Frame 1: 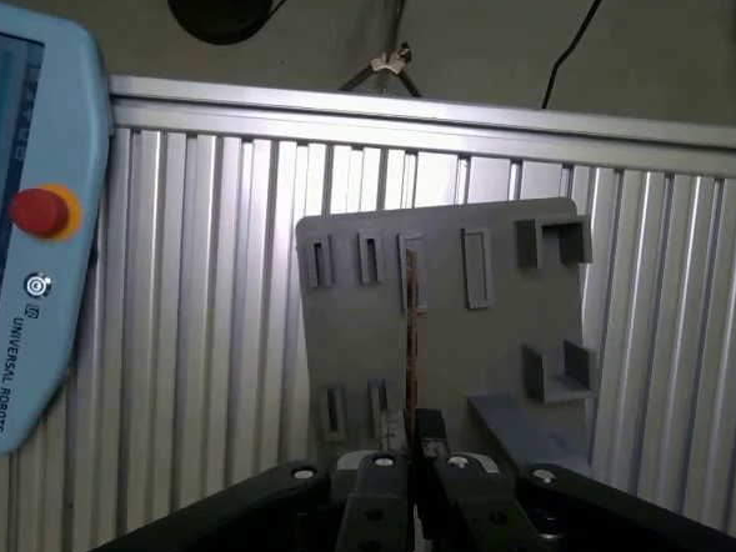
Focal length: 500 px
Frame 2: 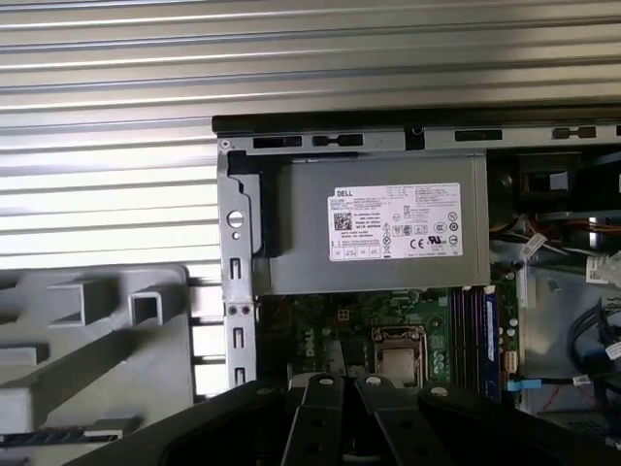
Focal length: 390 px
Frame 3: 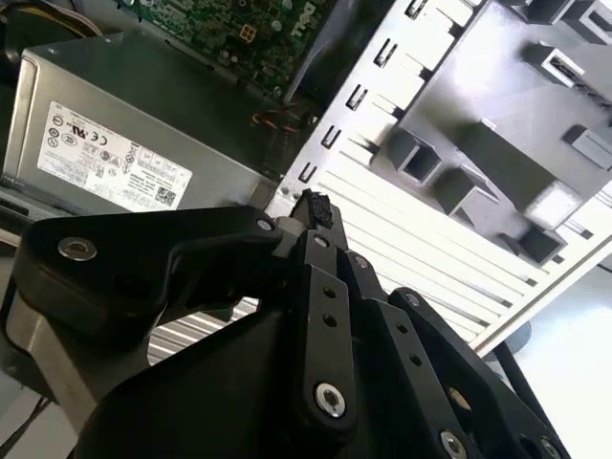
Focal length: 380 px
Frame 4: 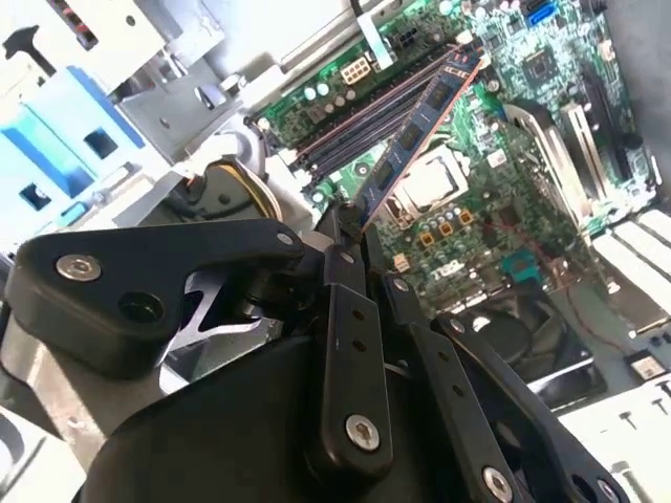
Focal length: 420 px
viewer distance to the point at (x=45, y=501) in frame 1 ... 367 millimeters
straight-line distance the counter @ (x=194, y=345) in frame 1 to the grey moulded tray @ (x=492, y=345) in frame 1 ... 220 millimeters
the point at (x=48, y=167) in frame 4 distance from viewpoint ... 178 millimeters
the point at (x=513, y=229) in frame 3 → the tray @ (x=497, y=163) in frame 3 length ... 140 millimeters
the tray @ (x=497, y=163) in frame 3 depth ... 297 millimeters
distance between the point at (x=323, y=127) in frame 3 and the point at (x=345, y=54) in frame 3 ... 37 millimeters
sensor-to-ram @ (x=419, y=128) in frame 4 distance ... 143 millimeters
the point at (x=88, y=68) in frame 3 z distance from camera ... 200 millimeters
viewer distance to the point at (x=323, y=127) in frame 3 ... 183 millimeters
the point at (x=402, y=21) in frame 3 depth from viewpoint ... 158 millimeters
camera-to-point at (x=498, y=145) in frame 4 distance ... 325 millimeters
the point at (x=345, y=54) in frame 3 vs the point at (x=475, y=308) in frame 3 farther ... the point at (x=475, y=308) in frame 3
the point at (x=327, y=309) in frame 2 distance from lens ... 369 millimeters
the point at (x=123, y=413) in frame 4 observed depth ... 62 millimeters
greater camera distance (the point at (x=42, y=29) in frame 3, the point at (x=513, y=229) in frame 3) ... the point at (x=513, y=229) in frame 3
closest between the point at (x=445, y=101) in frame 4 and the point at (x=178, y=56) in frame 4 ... the point at (x=445, y=101) in frame 4
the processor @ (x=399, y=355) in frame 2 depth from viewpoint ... 365 millimeters
